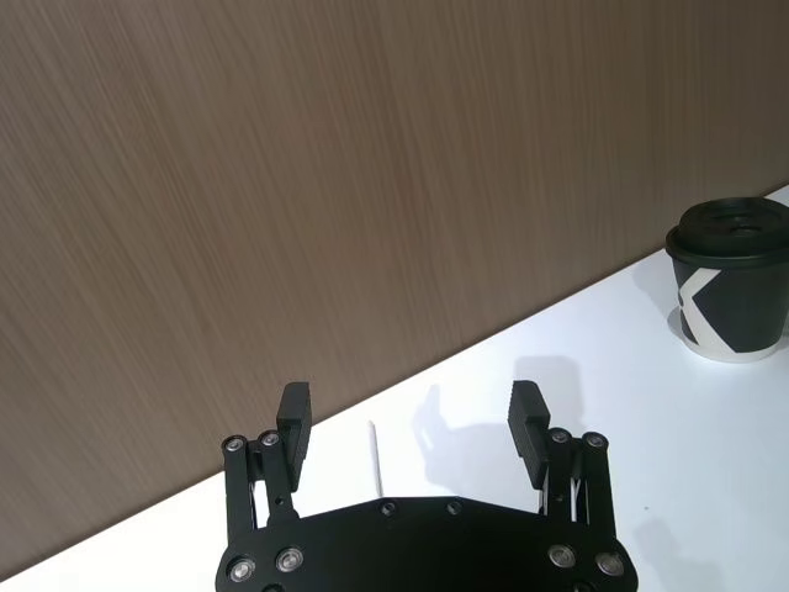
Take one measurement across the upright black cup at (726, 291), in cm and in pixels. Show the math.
True size ≈ 12.5 cm
Endpoints: (726, 199), (726, 361)
Size in the image = 361 - 199 = 162 px
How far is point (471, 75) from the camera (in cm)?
40.4
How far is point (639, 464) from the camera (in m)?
0.318
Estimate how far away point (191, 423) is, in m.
0.390
